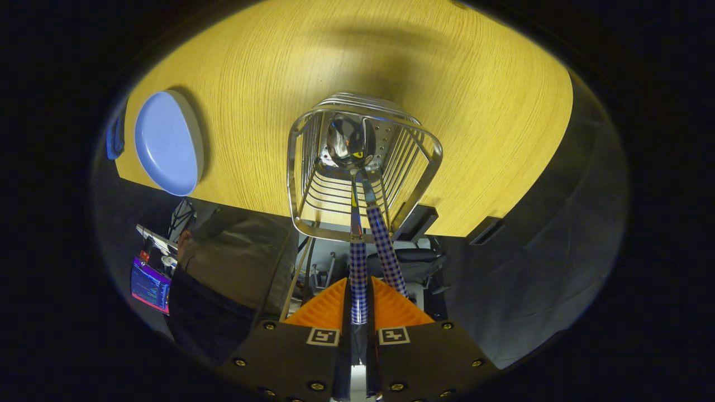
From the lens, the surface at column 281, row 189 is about 0.255 metres away.
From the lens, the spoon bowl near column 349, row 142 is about 0.175 metres away.
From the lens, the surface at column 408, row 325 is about 0.071 metres away.
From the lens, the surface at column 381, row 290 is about 0.111 metres away.
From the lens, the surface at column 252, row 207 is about 0.283 metres away.
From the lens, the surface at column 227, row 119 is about 0.154 metres away.
